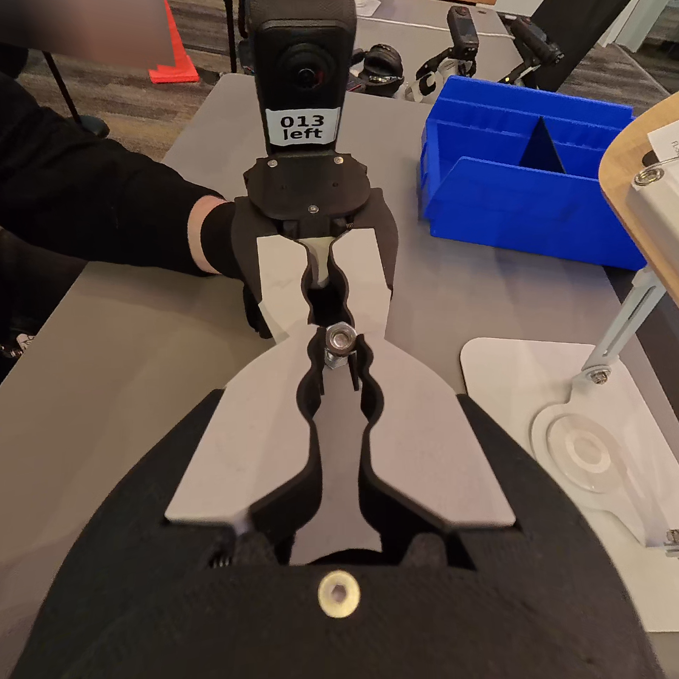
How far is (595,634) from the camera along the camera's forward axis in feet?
0.157

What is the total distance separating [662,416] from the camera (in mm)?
311

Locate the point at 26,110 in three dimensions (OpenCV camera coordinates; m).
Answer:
(-0.266, -0.193, 0.300)

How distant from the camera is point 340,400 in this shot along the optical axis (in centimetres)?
28.6

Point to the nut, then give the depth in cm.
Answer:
(341, 339), 14.5 cm

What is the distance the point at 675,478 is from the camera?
0.272m

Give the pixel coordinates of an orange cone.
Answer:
(180, 65)

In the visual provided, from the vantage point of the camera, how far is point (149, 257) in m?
0.334

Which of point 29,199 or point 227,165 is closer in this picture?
point 29,199

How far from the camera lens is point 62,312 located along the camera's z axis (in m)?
0.306

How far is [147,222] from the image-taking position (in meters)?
0.315

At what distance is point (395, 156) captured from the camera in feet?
1.756

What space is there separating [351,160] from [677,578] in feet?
1.167

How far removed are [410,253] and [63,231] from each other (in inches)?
13.72

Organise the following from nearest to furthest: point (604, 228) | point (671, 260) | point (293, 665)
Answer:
point (293, 665)
point (671, 260)
point (604, 228)

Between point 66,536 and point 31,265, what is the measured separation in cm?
34.9

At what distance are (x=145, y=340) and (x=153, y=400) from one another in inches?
2.42

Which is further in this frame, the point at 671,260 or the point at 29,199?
the point at 29,199

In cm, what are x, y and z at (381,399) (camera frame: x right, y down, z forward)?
(1.1, 1.7, 9.2)
